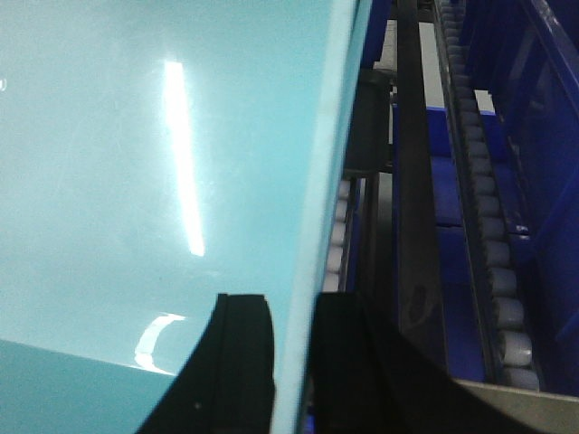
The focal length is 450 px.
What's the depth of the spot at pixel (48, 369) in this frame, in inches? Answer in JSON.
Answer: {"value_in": 7.9}
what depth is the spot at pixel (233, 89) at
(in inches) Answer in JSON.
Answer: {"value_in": 8.8}
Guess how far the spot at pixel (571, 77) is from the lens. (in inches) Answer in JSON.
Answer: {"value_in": 14.3}
